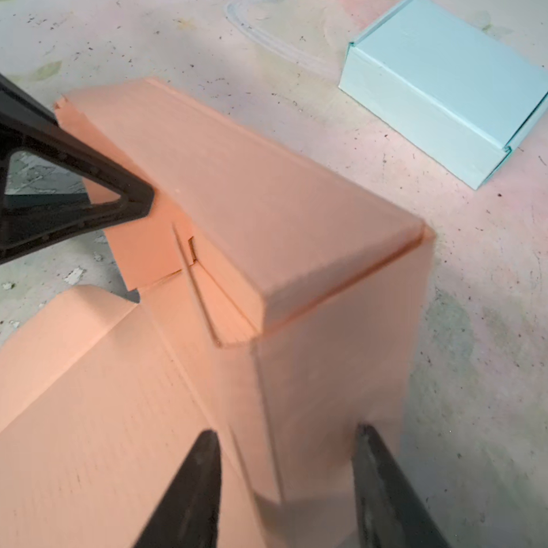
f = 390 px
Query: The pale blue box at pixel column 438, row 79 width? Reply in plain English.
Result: The width across the pale blue box at pixel column 438, row 79 works out to 15.3 cm.
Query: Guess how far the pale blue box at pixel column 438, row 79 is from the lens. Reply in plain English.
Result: The camera sees the pale blue box at pixel column 438, row 79 at a depth of 31.7 cm.
